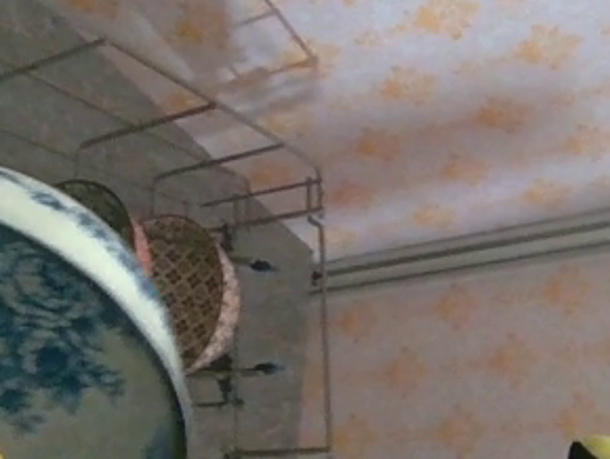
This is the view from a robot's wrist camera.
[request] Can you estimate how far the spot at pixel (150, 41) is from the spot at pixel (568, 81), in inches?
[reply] Estimated: 14 in.
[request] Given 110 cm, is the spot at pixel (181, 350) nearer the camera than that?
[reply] Yep.
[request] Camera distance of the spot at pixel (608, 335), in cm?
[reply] The depth is 85 cm.
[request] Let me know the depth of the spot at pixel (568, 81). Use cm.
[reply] Estimated at 71 cm.
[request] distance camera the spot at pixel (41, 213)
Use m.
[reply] Depth: 0.17 m.
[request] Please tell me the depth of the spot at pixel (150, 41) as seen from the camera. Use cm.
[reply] 71 cm.
